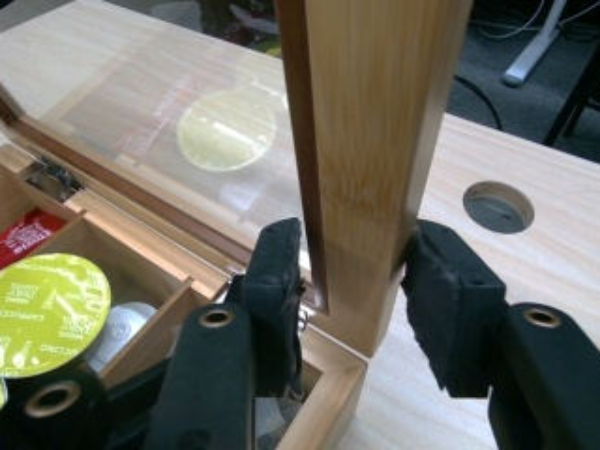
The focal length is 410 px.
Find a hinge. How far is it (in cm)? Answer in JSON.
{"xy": [49, 179], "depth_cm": 20.9}
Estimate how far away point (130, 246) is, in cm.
18.1
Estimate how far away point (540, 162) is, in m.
0.323
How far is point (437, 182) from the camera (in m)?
0.309
